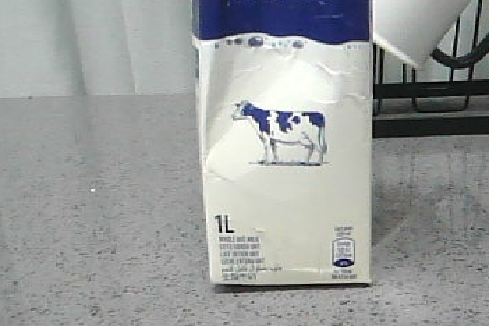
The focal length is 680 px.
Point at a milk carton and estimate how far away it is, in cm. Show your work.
Position in the image: (282, 4)
Opposite edges: (197, 112), (370, 110)
Apparent span = √((370 − 197)² + (112 − 110)²) = 173 px
Actual span ≈ 7.1 cm
Distance from the camera = focal length × actual span ÷ apparent span = 680 × 7.1 ÷ 173 = 27.9 cm
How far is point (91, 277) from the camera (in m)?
0.340
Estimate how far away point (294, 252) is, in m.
0.309
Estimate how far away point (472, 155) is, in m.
0.495
